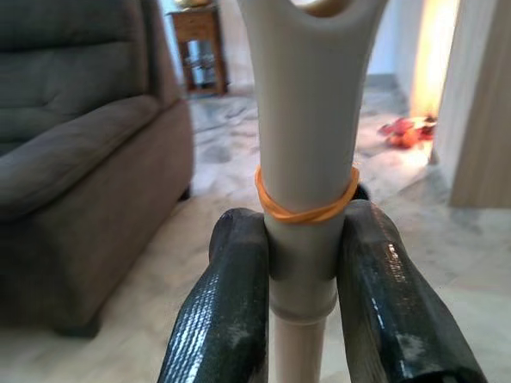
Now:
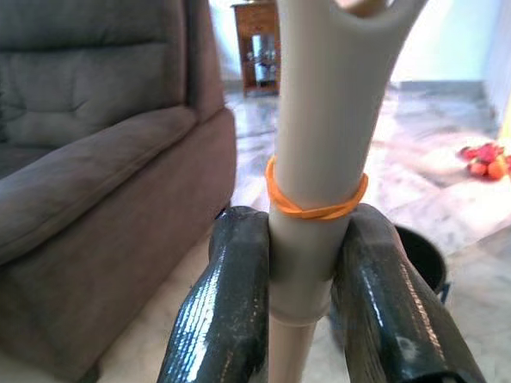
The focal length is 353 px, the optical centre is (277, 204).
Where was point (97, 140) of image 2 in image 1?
[81, 122]
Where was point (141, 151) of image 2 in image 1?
[120, 129]
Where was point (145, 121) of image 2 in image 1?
[119, 106]
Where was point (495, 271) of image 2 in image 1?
[411, 211]
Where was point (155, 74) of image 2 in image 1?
[122, 67]
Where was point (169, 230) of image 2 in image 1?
[146, 199]
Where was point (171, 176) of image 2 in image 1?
[145, 152]
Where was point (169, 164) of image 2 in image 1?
[142, 142]
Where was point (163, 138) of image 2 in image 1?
[136, 120]
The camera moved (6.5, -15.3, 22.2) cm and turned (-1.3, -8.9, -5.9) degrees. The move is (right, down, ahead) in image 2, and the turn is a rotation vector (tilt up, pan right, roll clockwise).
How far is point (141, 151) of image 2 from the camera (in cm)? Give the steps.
Match in image 1: (120, 129)
Lens distortion: small
Without the rotation = (120, 129) rotated by (1.3, 8.9, 5.9) degrees = (190, 112)
Disparity in x = 190 − 141 = 49 px
Pixels from centre = 190 − 277 = -87 px
Depth = (focal length × move right − pixels from centre × move ahead) / disparity = (353 × 6.5 − (-87) × 22.2) / 49 = (2294.5 − (-1931.4)) / 49 = 4225.9 / 49 = 86.2 cm
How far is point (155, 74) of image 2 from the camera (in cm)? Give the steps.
Match in image 1: (122, 67)
Lens distortion: small
Without the rotation = (122, 67) rotated by (1.3, 8.9, 5.9) degrees = (197, 53)
Disparity in x = 197 − 155 = 42 px
Pixels from centre = 197 − 277 = -80 px
Depth = (focal length × move right − pixels from centre × move ahead) / disparity = (353 × 6.5 − (-80) × 22.2) / 42 = (2294.5 − (-1776)) / 42 = 4070.5 / 42 = 96.9 cm
